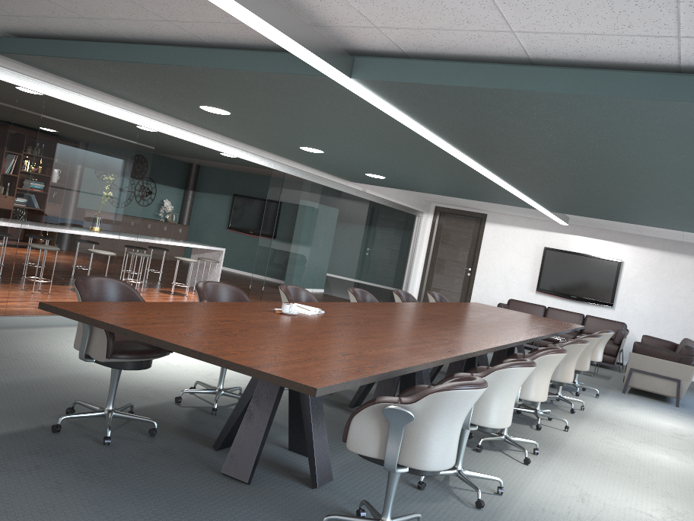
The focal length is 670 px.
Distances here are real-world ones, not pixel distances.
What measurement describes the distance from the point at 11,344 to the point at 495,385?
3.52 metres

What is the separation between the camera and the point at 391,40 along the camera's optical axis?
10.7ft

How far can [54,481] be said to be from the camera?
2824 millimetres

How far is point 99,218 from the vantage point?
238 inches

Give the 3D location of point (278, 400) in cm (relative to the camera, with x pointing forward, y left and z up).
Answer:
(328, 33, -68)

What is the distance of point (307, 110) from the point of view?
469 cm

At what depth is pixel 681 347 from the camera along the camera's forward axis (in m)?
8.04

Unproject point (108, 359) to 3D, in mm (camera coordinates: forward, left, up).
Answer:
(3279, 1151, -479)

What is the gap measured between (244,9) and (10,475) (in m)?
2.11

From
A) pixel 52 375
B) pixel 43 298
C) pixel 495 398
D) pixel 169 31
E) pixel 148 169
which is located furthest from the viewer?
pixel 148 169

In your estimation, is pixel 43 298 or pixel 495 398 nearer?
pixel 495 398

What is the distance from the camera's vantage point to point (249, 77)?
155 inches

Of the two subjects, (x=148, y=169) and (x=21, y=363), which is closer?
(x=21, y=363)

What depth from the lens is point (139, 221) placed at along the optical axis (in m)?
6.50

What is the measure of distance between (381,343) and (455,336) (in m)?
1.13

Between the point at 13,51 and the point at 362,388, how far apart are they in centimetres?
342

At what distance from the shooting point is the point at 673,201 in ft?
18.5

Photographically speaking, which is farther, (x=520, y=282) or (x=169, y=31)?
(x=520, y=282)

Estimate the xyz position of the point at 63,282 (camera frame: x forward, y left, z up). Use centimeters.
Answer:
(584, 244, -19)

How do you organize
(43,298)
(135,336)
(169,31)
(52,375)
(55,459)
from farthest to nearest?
(43,298) → (52,375) → (169,31) → (55,459) → (135,336)

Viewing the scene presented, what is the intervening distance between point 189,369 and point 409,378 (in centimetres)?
167

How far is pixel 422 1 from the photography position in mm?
2662

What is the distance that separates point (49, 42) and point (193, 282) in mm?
6437
